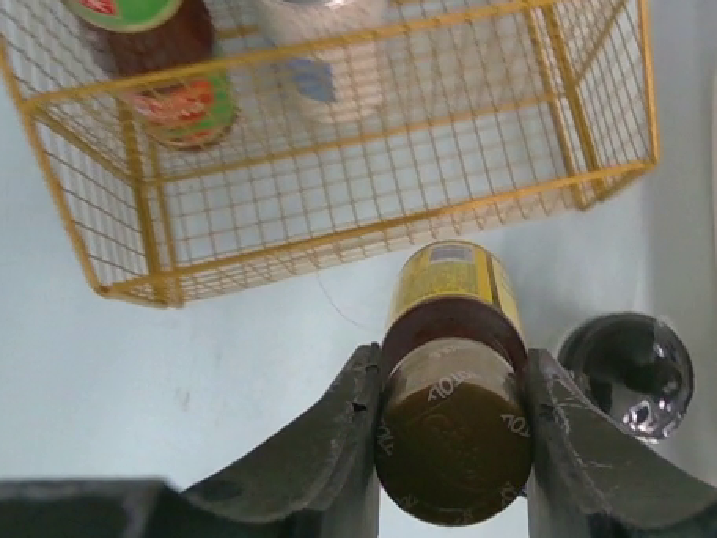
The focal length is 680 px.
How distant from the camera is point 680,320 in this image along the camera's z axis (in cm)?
40.3

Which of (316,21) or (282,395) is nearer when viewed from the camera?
(316,21)

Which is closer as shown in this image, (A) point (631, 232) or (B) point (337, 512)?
(B) point (337, 512)

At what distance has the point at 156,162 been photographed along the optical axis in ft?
1.407

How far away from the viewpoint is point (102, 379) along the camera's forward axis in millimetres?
420

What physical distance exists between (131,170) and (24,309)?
10.8 cm

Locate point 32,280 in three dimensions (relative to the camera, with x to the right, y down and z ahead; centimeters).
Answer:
(-18.7, 0.7, 43.1)

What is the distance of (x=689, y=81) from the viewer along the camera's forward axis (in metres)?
0.423

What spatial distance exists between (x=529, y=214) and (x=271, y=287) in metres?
0.165

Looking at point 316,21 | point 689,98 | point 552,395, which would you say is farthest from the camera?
point 689,98

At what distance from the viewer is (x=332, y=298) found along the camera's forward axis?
1.374 ft

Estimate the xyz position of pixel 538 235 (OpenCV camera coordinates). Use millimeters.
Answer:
(114, -21, 416)

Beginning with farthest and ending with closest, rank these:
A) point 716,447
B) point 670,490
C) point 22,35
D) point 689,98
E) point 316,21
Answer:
point 22,35, point 689,98, point 716,447, point 316,21, point 670,490

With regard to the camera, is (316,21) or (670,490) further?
(316,21)

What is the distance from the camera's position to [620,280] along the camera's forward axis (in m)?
0.409

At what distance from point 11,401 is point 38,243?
0.304 ft

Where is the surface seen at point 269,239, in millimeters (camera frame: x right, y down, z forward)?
(-51, -18, 425)

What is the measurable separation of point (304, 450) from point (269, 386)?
1.080ft

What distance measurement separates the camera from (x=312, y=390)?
412 mm

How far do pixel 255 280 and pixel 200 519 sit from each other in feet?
1.247

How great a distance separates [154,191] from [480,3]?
23.2cm

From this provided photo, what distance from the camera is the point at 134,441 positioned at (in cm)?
41.4

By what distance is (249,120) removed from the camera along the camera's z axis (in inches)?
17.05
